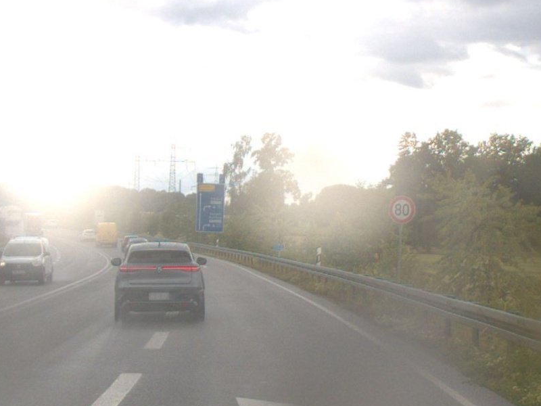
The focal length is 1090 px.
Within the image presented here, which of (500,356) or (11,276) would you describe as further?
(11,276)

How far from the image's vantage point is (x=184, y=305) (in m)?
20.0

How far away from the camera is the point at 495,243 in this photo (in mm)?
42845

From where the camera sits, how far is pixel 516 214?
1709 inches

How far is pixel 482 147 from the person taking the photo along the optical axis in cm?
2413

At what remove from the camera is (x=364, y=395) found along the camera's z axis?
35.6 ft

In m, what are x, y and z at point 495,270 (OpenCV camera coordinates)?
(8.90, 2.54, 43.27)

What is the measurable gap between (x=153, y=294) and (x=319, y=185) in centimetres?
606

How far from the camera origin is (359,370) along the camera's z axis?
1319 cm

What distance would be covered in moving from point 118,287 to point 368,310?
6.07 meters

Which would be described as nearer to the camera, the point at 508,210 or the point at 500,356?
the point at 500,356

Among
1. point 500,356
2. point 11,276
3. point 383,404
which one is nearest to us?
point 383,404

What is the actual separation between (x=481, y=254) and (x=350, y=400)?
3278 cm

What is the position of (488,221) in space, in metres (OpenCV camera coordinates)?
(8.58, 0.71, 43.09)

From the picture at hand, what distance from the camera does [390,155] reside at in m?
24.5

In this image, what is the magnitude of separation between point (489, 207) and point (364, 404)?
3659 cm

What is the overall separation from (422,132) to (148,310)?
7959 millimetres

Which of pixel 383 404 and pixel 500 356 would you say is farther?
pixel 500 356

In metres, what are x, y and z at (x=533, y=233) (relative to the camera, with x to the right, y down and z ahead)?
(10.81, 1.20, 44.93)

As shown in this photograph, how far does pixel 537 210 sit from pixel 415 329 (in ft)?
89.8

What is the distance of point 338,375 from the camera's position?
1272cm

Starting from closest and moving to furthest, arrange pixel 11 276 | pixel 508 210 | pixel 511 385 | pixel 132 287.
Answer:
1. pixel 511 385
2. pixel 132 287
3. pixel 11 276
4. pixel 508 210

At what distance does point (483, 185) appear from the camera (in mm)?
44674
